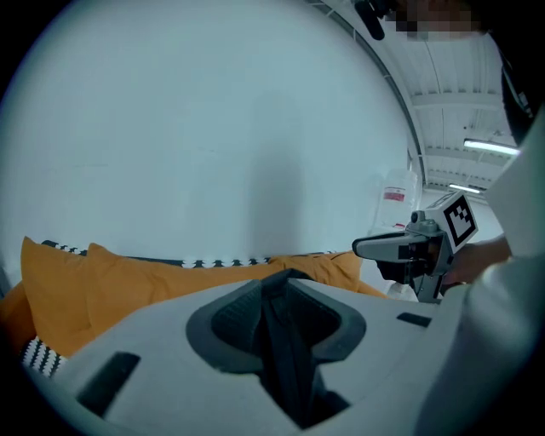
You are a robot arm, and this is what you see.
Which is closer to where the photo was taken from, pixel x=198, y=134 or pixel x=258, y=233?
pixel x=198, y=134
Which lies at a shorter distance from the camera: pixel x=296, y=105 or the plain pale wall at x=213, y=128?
the plain pale wall at x=213, y=128
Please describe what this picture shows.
A wide-angle view from a gripper shows orange fabric lying along a pale wall, with a person at the right whose hand is at a grey and black device bearing a black-and-white square marker.
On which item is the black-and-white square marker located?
The marker is on the grey and black device at the right.
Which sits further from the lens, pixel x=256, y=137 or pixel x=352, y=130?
pixel x=352, y=130
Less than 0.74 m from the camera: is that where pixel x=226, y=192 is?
yes
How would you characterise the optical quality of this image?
The image has strong fisheye distortion, dark corners and a slightly soft focus.
